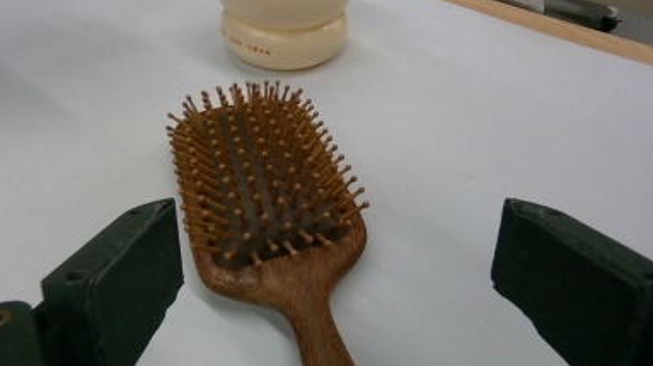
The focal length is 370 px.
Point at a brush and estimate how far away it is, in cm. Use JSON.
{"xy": [266, 184], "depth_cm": 18.6}
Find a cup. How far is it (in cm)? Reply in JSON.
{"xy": [283, 21], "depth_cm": 25.6}
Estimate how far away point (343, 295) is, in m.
0.172
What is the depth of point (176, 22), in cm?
34.0
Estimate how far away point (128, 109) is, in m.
0.255
